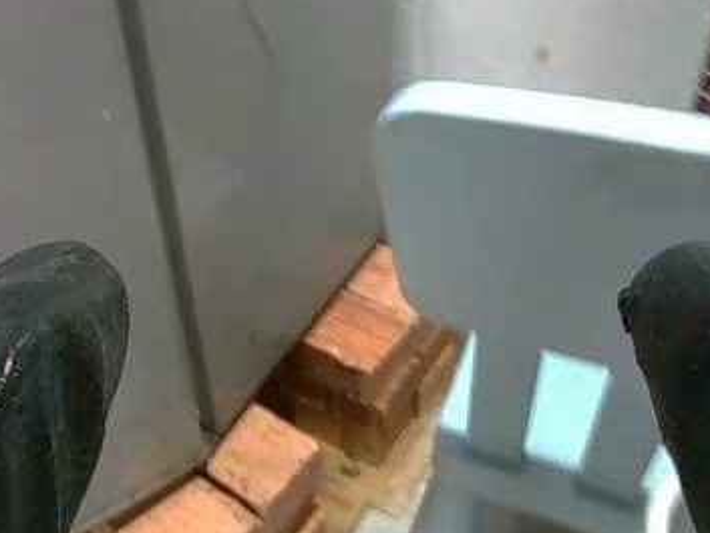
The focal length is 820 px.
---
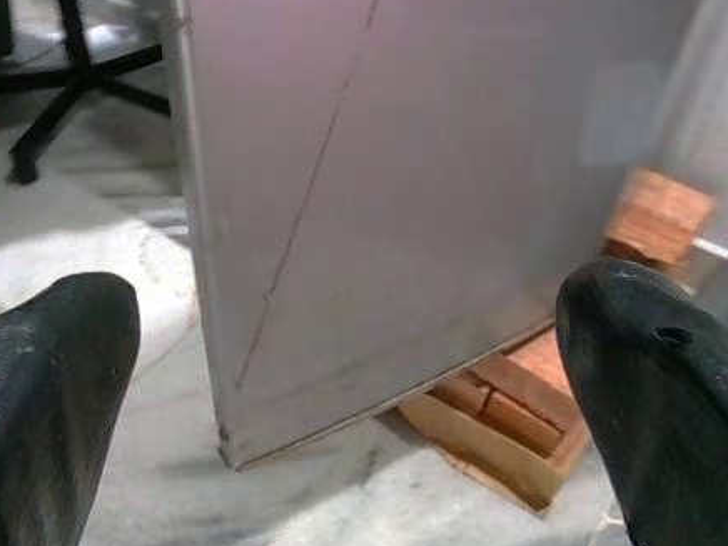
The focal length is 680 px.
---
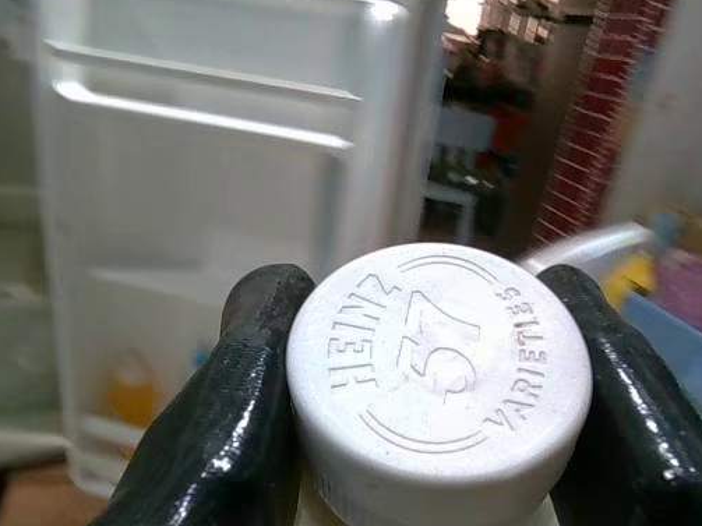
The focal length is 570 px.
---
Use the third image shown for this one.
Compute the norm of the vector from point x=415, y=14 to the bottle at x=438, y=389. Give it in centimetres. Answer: 52.2
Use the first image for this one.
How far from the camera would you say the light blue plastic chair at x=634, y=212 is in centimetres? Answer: 38.1
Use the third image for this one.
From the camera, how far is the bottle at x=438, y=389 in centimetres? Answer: 6.5
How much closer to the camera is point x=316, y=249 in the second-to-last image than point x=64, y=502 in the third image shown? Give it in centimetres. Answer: 34.7
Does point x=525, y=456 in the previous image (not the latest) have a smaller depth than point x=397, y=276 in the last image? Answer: No.
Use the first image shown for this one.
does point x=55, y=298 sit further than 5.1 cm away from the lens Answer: Yes.
